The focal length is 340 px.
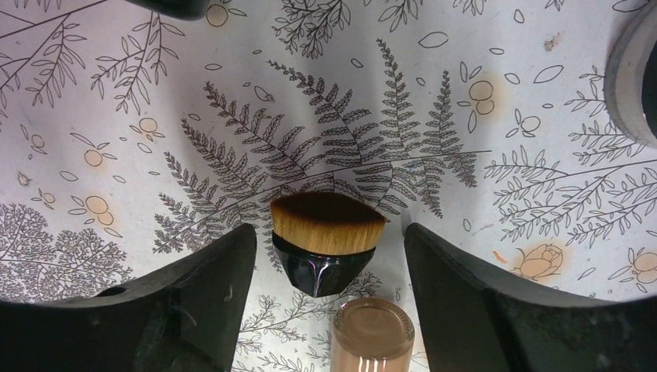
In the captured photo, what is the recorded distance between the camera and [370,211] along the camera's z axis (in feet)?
0.46

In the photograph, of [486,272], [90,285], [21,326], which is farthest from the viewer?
[90,285]

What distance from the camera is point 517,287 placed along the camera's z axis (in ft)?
0.25

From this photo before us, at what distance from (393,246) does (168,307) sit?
0.10 metres

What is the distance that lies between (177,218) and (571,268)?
7.30 inches

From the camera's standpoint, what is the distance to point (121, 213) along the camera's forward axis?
16.3 cm

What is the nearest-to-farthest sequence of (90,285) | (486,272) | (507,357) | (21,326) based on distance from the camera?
(21,326) → (507,357) → (486,272) → (90,285)

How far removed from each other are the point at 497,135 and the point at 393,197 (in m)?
0.05

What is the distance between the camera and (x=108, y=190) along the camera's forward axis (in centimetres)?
15.9

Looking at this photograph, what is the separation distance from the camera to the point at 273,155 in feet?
0.48

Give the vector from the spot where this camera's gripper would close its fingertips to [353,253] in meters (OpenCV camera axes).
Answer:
(0.010, 0.007, -0.016)

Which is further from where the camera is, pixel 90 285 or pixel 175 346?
pixel 90 285

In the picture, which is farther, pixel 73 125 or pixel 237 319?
pixel 73 125

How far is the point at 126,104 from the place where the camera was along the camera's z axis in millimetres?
144

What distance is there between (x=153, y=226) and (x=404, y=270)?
12.4cm

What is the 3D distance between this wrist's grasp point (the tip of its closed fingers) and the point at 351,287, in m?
0.04

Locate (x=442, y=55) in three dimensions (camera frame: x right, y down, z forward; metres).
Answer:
(0.042, -0.051, 0.126)

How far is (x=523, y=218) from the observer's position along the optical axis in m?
0.14

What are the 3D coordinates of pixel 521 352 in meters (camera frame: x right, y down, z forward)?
(0.034, 0.029, 0.060)

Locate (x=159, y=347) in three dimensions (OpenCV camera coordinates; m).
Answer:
(-0.036, 0.033, 0.069)

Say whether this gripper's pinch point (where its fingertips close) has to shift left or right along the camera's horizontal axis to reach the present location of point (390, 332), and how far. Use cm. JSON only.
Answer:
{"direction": "right", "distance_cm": 2.6}

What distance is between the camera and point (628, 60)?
0.11m

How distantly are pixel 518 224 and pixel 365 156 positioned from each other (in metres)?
0.07

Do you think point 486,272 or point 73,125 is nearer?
point 486,272

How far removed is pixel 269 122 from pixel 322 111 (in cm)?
2.3

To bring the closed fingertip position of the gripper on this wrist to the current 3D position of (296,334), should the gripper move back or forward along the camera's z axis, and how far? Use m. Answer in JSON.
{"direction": "forward", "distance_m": 0.030}

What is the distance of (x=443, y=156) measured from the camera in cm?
13.9
